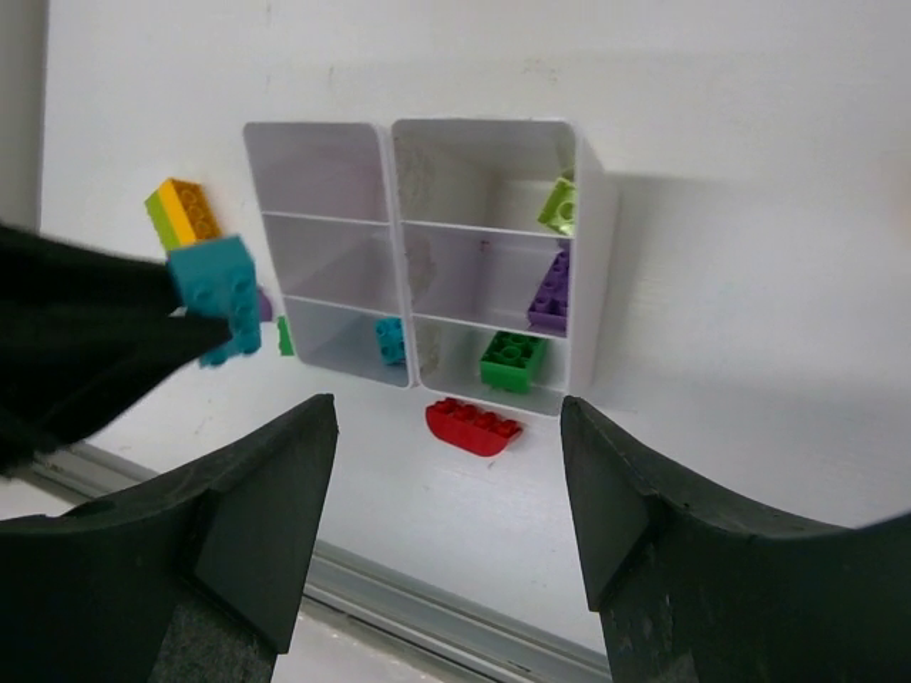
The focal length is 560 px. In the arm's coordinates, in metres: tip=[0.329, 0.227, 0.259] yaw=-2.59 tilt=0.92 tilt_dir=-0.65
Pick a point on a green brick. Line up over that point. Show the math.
Green brick: at (510, 362)
Where the gripper would land: (616, 357)
Offset right in the picture ≈ -0.060 m
Offset up in the picture ≈ -0.002 m
Picture right, in the arm's axes = (cos(yaw), sin(yaw)) = (cos(-2.59), sin(-2.59)) = (-0.852, -0.524)
Picture up, in the arm's axes = (-sin(yaw), cos(yaw)) = (0.524, -0.852)
Move = offset right × picture right + offset up × picture up = -0.060 × (-0.852, -0.524) + (-0.002) × (0.524, -0.852) = (0.050, 0.033) m
New position = tip + move = (0.329, 0.227) + (0.050, 0.033) = (0.379, 0.260) m
Length of the move = √(0.050² + 0.033²) = 0.060 m
Lined up before moving (within 0.02 m)? 0.060 ≥ 0.02, so no
